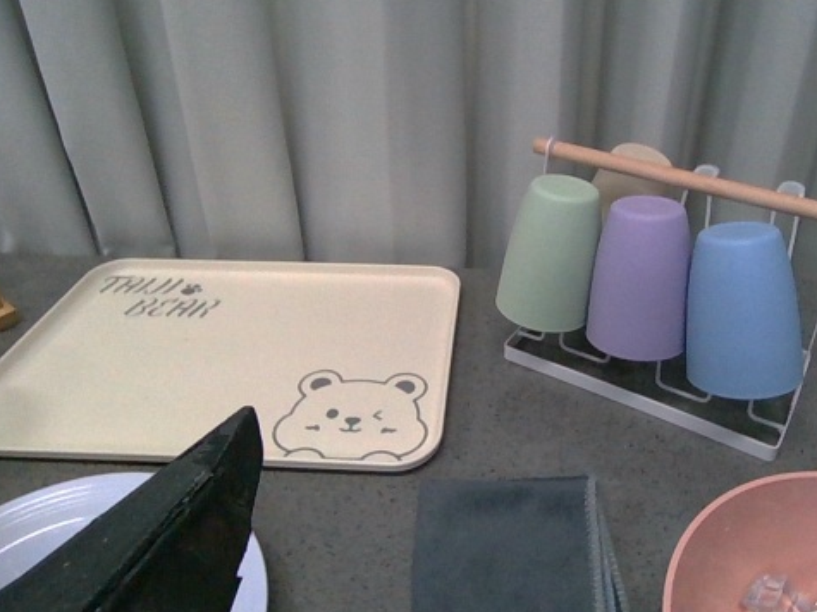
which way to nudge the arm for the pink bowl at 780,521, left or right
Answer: My answer: right.
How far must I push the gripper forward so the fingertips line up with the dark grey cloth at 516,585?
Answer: Approx. 179 millimetres.
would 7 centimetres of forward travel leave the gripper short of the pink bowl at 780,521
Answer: yes
